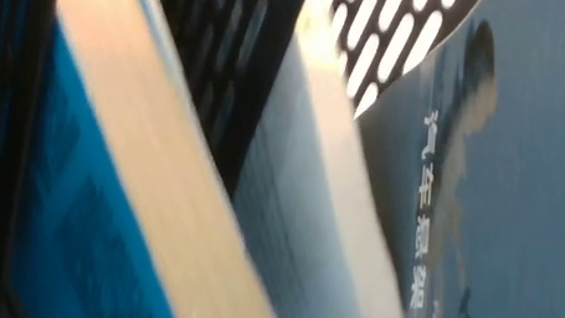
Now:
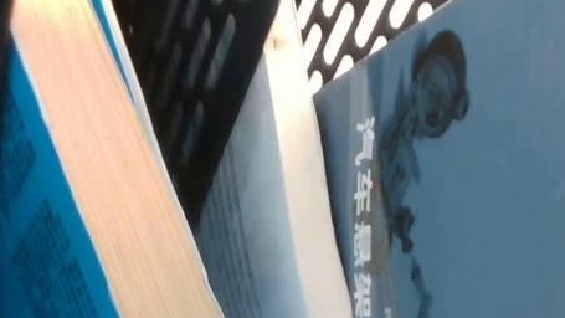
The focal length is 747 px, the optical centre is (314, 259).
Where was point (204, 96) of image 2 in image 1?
[235, 76]
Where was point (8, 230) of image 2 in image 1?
[50, 207]
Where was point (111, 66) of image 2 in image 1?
[151, 45]
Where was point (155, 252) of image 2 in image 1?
[196, 225]
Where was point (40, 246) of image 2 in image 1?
[83, 221]
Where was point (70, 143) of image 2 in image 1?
[113, 119]
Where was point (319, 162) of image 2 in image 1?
[352, 140]
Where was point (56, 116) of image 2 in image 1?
[100, 92]
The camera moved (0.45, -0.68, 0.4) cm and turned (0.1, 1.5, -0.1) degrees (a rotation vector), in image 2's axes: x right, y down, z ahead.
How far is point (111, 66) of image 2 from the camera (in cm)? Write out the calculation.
In image 1: (151, 45)
Lens distortion: small
With the camera's turn undone = (151, 45) rotated by (-0.1, -1.5, 0.1) degrees = (131, 45)
Disparity in y = 45 - 66 = -21 px
Pixels from centre = 45 - 259 = -214 px
Depth = (focal length * move down - pixels from centre * move ahead) / disparity = (747 * (-0.68) - (-214) * 0.4) / (-21) = (-507.96 - (-85.6)) / (-21) = -422.36 / (-21) = 20.1 cm
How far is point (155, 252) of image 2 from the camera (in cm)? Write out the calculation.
In image 1: (196, 225)
Lens distortion: small
With the camera's turn undone = (196, 225) rotated by (-0.1, -1.5, 0.1) degrees = (176, 226)
Disparity in y = 226 - 252 = -26 px
Pixels from centre = 226 - 259 = -33 px
Depth = (focal length * move down - pixels from centre * move ahead) / disparity = (747 * (-0.68) - (-33) * 0.4) / (-26) = (-507.96 - (-13.2)) / (-26) = -494.76 / (-26) = 19.0 cm
